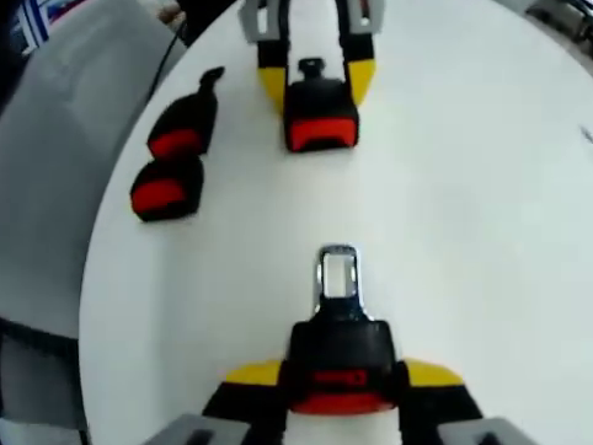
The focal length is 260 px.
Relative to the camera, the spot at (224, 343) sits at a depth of 0.13 m.
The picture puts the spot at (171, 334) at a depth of 0.14 m.
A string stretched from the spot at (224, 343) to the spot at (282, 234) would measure 0.07 m.
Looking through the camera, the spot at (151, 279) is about 0.16 m away.
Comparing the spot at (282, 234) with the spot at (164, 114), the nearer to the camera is the spot at (282, 234).
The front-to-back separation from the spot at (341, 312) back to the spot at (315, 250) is 0.03 m.
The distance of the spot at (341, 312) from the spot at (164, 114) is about 0.21 m.
